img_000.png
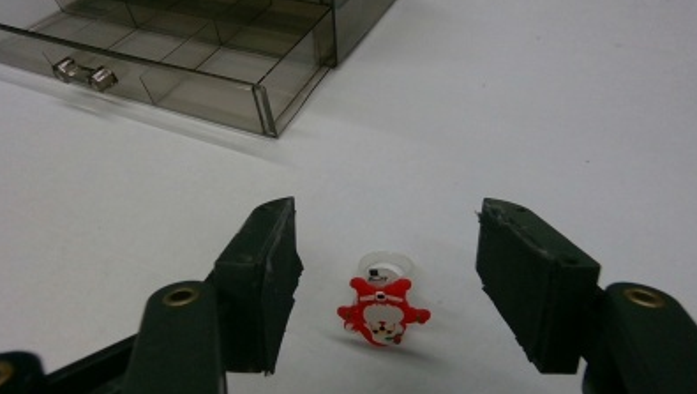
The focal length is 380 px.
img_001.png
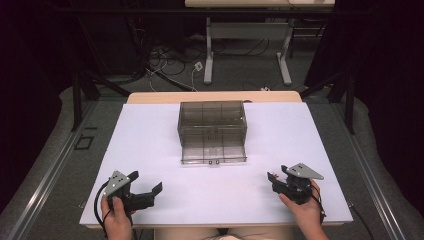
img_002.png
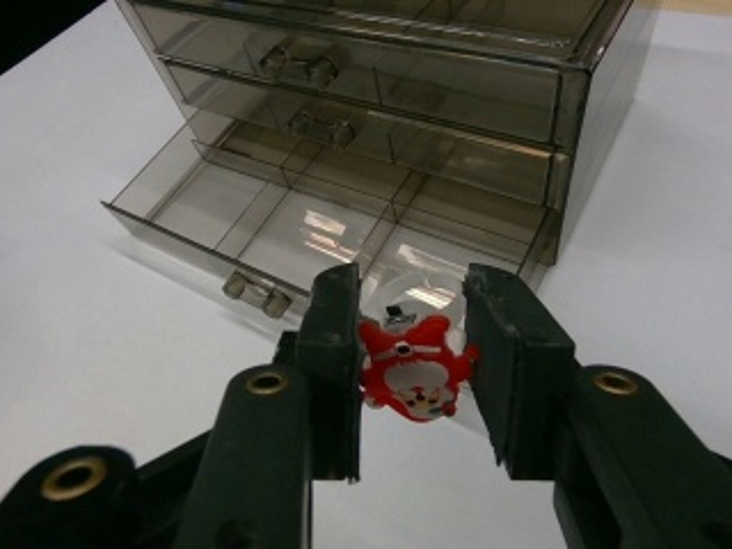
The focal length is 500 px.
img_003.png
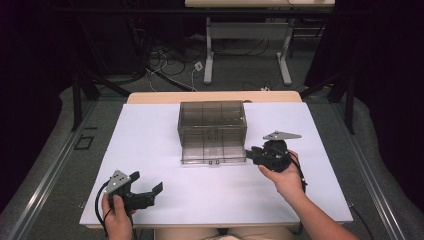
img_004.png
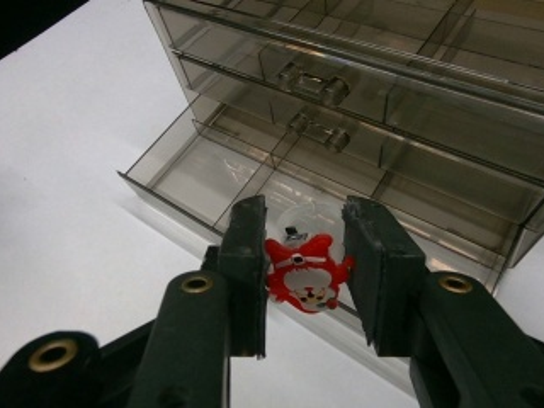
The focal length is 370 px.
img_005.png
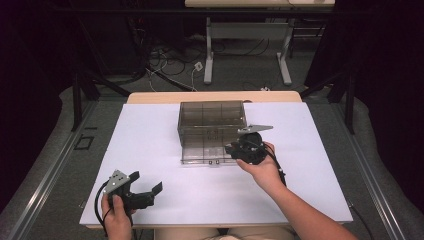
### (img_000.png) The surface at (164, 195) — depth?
Around 17.2 cm.

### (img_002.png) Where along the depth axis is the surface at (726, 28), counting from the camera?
Around 29.8 cm.

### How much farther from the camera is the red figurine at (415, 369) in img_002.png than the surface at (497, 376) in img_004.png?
3.8 cm.

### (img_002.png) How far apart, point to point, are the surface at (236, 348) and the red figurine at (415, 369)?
Around 16.8 cm.

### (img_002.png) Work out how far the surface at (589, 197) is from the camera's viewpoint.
Around 24.6 cm.

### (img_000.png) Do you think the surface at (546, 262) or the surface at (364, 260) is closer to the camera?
The surface at (546, 262).

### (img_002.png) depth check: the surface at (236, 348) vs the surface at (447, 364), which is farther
The surface at (236, 348).

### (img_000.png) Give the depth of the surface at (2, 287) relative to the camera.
Around 14.3 cm.

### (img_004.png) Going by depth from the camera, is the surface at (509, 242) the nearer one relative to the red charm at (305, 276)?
No.

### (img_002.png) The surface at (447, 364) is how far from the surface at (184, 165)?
Around 26.7 cm.

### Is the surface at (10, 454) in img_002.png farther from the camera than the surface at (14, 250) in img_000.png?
Yes.

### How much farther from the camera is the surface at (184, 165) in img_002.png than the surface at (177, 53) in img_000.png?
5.5 cm.

